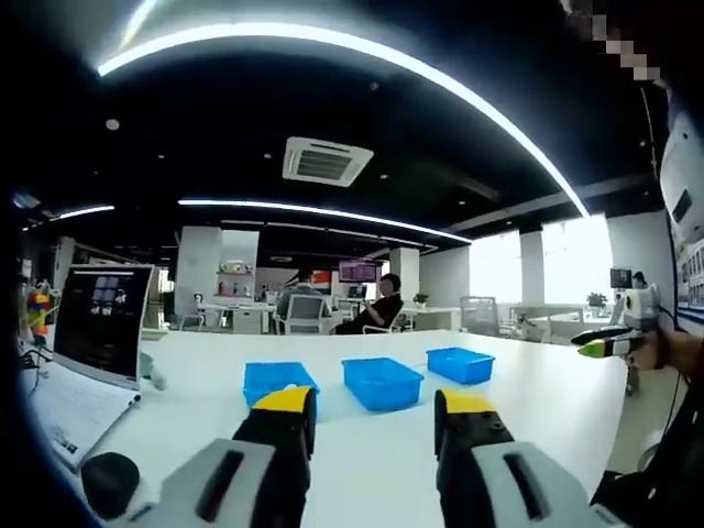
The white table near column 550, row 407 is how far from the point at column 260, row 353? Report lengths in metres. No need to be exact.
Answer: 0.8
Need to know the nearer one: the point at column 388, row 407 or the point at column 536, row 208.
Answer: point at column 388, row 407
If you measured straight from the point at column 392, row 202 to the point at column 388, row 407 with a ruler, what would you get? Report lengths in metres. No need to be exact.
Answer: 3.9
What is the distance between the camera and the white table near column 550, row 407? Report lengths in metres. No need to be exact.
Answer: 0.3
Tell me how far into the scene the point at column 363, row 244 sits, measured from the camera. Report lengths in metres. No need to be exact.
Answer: 5.3
